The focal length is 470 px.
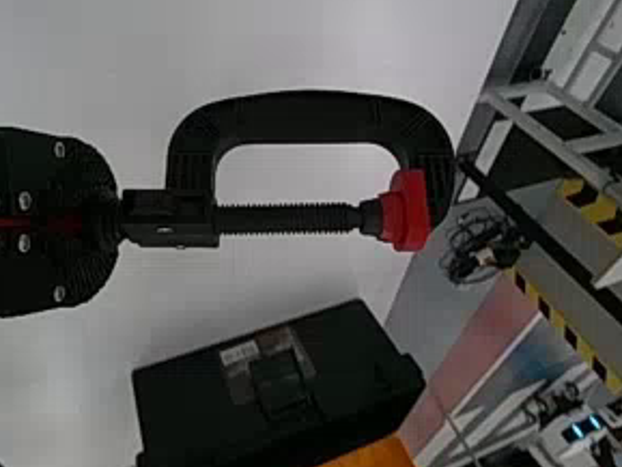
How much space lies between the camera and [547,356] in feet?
17.091

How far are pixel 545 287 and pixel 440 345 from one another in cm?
101.5

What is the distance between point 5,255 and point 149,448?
0.450 metres

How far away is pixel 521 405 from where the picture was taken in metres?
6.749

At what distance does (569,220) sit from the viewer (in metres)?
2.474

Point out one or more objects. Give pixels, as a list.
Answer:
- clamp (313,117)

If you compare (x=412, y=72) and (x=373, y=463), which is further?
(x=373, y=463)

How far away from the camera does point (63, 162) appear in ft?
0.477

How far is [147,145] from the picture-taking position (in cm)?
35.4

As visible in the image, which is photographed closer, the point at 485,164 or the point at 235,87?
the point at 235,87

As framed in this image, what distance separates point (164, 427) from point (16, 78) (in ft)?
1.327

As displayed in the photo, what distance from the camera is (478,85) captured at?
0.472 meters

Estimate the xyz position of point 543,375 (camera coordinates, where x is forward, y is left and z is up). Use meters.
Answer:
(5.825, -2.714, -1.675)

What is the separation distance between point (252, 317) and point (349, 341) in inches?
5.19

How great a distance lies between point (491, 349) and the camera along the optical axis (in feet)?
13.736

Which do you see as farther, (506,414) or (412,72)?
(506,414)

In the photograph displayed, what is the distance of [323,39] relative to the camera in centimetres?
35.8

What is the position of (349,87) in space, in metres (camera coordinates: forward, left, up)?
(0.403, -0.032, 0.126)
